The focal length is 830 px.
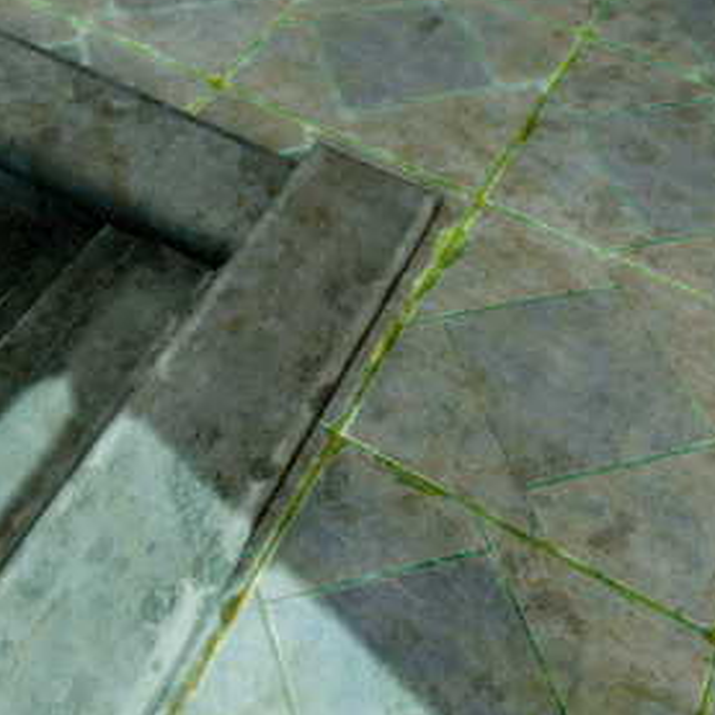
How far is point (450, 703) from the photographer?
246cm

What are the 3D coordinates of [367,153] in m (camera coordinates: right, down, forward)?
(0.03, -0.86, 3.41)

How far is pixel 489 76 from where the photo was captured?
12.2 ft

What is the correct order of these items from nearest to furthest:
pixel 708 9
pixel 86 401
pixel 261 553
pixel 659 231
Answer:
pixel 261 553, pixel 86 401, pixel 659 231, pixel 708 9

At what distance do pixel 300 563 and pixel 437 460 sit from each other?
57 centimetres

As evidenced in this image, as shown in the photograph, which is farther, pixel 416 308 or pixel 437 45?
pixel 437 45

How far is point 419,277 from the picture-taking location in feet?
10.3

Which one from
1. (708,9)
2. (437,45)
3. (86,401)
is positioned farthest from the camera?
(708,9)

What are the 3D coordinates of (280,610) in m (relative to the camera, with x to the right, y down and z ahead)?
(-0.24, 0.74, 2.51)

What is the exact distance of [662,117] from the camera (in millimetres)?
3723

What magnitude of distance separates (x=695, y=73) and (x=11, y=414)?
3330 millimetres

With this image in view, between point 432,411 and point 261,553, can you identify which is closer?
point 261,553

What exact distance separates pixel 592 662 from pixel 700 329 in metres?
1.31

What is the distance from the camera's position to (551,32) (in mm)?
3920

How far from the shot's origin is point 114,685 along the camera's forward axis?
2250mm

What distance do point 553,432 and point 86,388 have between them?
63.5 inches

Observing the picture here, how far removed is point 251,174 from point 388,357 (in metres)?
0.91

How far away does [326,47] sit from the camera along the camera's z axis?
3691 mm

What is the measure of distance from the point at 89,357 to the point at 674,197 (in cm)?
243

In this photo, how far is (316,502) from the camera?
8.78 ft

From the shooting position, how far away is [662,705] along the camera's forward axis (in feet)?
8.34

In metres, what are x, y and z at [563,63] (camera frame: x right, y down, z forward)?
(0.94, -1.37, 3.82)
